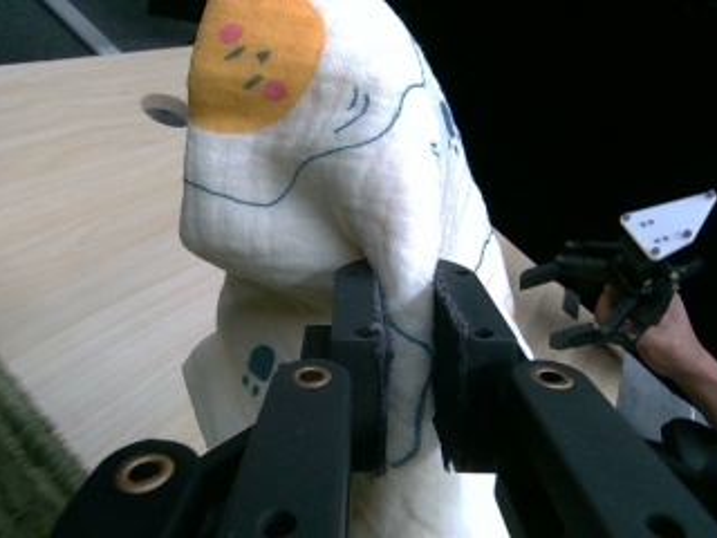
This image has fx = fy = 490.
[request] I need the actual distance from the spot at (164,238) to the spot at (99,261), not the on-screen one. Measure in cm. Return JSON.
[reply] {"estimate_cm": 5}
[request] I need the actual distance from the spot at (128,359) to the spot at (249,375), not the on-screen one. Measure in cm. Return JSON.
[reply] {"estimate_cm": 19}
[request] I need the actual distance from the spot at (355,299) to the spot at (84,476), not the on-screen one. Measure in cm. Return JSON.
[reply] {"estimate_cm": 12}
[request] I'm trying to figure out if the spot at (128,359) or the spot at (84,476) is closer to the camera. Which? Return JSON.
[reply] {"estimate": "spot at (84,476)"}
[request] Of the spot at (355,299) and the spot at (164,238), which lies nearer to the camera? Return JSON.
[reply] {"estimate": "spot at (355,299)"}
